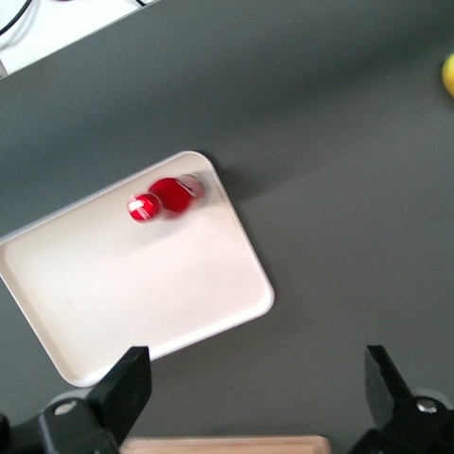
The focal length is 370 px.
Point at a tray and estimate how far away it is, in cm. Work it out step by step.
Location: (131, 284)
Endpoints: (30, 325), (241, 224)
Size in pixels = √((241 - 30)² + (325 - 224)²) = 234 px
Actual size ≈ 37.5 cm
Depth = focal length × actual size / size in pixels = 370 × 37.5 / 234 = 59.3 cm
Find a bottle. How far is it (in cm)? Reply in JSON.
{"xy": [164, 199], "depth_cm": 46.3}
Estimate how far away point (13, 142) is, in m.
0.541
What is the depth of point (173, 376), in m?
0.583
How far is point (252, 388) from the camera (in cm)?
58.5
